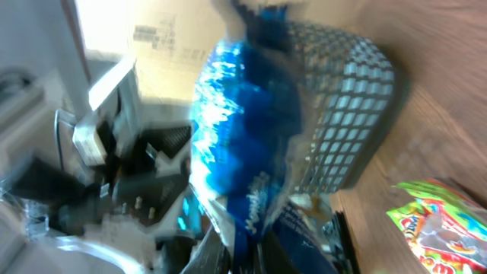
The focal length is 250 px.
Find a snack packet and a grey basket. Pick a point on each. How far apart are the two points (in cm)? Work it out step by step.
Snack packet: pixel (440, 221), depth ≈ 28.9 cm
Grey basket: pixel (354, 79), depth ≈ 42.0 cm
Offset across the image ≈ 20.3 cm
Depth offset = 42.0 - 28.9 = 13.1 cm
Total distance = √(offset across the image² + depth offset²) = √(20.3² + 13.1²) = 24.2 cm
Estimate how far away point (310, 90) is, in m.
0.41
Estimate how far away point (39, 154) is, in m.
0.28
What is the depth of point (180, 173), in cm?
26.9
